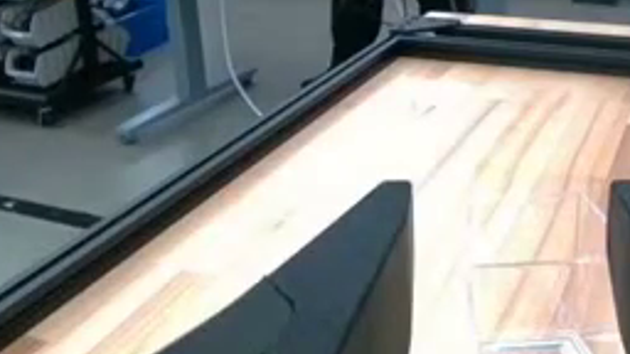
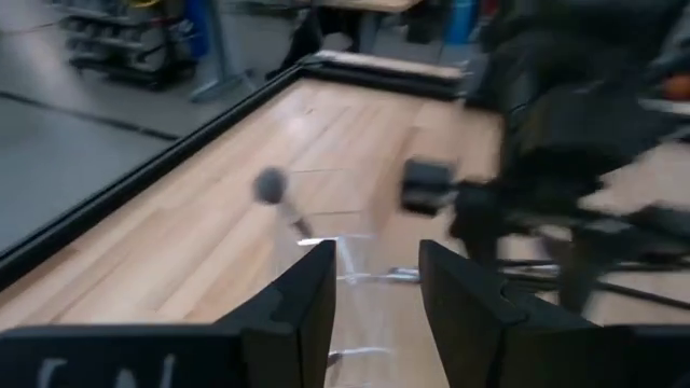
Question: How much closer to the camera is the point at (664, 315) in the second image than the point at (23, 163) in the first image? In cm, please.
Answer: 258.7 centimeters

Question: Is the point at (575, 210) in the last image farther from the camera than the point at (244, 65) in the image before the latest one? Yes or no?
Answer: no

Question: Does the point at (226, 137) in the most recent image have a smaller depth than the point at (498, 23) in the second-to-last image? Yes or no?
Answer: yes

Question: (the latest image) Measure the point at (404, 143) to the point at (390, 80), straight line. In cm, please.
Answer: approximately 20.7 centimeters

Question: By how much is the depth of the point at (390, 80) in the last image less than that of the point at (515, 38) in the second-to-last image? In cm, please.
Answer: 15.4 centimeters

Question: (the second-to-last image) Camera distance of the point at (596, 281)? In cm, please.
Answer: approximately 42.7 centimeters

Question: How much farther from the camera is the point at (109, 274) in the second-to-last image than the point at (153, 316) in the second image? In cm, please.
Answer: 21.1 centimeters

